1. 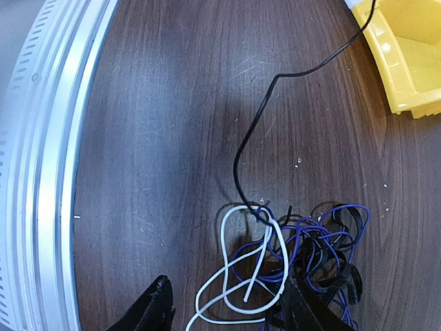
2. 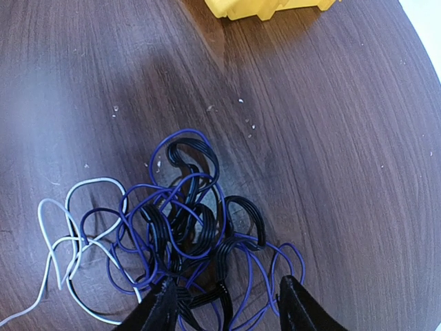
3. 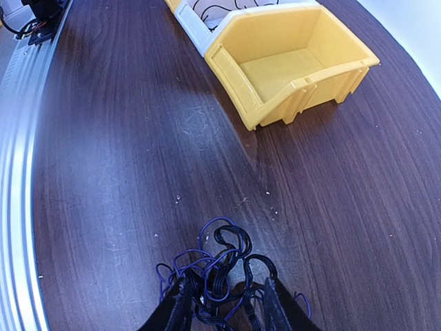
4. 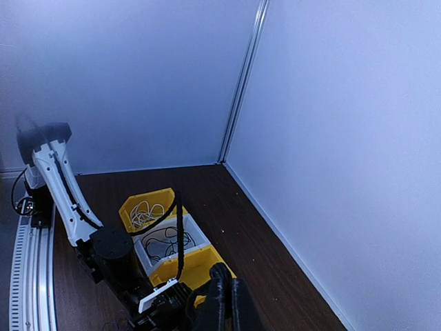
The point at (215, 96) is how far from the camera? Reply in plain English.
The camera is 92.4 cm from the point at (215, 96).

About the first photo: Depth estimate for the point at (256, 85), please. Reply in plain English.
Looks like 18.8 cm.

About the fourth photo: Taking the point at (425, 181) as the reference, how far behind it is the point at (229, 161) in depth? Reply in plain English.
By about 71.5 cm.

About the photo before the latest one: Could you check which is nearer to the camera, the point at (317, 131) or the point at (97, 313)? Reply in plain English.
Looks like the point at (97, 313).

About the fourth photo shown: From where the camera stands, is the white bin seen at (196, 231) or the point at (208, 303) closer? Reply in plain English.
Pretty sure it's the point at (208, 303).

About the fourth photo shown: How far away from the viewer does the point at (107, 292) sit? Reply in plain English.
I'd estimate 46.2 cm.

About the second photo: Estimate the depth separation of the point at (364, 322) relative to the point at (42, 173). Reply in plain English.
Approximately 5.1 cm.

